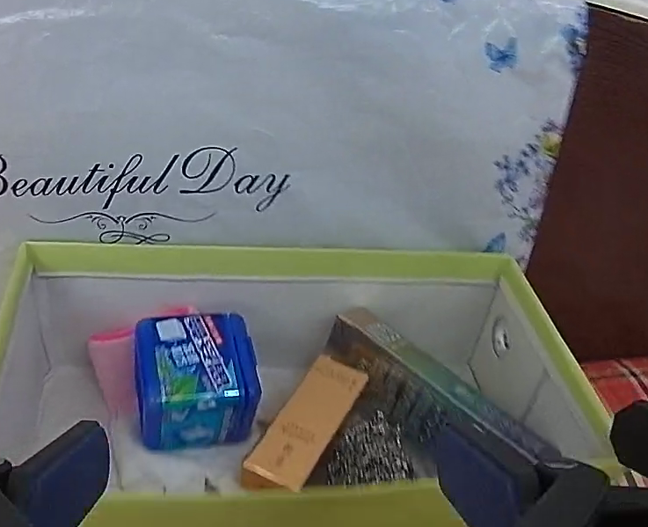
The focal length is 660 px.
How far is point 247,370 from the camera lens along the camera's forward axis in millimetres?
316

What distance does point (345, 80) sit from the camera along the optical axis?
31.3 centimetres

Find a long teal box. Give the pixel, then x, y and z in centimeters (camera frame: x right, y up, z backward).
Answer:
(448, 389), at (6.5, -6.5, -33.2)

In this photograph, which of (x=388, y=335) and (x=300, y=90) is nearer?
(x=300, y=90)

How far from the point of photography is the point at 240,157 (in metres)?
0.324

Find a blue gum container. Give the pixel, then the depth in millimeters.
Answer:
(198, 380), 307 millimeters

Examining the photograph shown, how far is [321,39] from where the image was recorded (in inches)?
11.76

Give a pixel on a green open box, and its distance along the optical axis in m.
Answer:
(273, 525), 0.233 m

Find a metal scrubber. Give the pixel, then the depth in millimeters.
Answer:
(365, 450), 320 millimeters

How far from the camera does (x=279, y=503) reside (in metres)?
0.224

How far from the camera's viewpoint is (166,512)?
0.220m

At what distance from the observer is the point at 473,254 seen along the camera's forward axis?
377 millimetres

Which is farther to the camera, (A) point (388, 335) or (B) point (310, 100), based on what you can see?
(A) point (388, 335)

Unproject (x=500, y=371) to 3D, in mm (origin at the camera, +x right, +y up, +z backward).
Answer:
(106, -64, -378)

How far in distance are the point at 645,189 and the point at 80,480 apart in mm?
384

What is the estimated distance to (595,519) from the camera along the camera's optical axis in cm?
8.4

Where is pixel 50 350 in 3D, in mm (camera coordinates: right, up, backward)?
(-160, -51, -357)

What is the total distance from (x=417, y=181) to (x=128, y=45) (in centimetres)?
16.7

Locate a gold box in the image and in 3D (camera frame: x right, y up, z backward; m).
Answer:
(303, 437), at (-0.009, -0.086, -0.315)

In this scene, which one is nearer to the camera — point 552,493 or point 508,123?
point 552,493

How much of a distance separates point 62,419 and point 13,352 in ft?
0.232

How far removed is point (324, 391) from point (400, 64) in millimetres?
171
